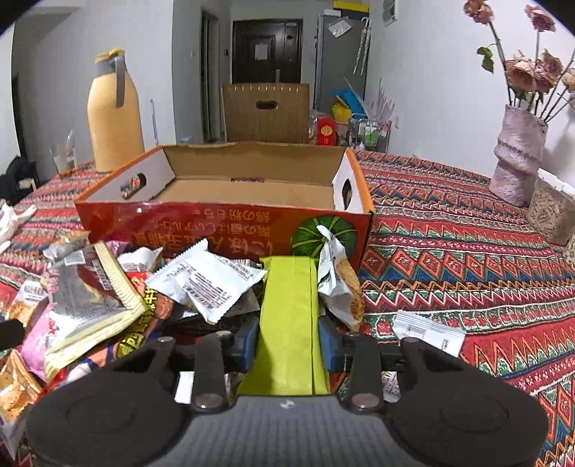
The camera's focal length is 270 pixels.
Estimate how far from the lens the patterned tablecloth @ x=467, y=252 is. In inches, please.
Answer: 11.7 in
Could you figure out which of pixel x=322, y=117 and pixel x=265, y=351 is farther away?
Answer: pixel x=322, y=117
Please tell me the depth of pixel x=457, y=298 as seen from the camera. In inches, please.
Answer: 9.1 in
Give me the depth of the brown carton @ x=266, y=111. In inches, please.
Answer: 40.7 in
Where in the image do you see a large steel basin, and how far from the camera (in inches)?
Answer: large steel basin not visible
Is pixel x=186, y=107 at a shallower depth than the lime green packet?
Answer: no
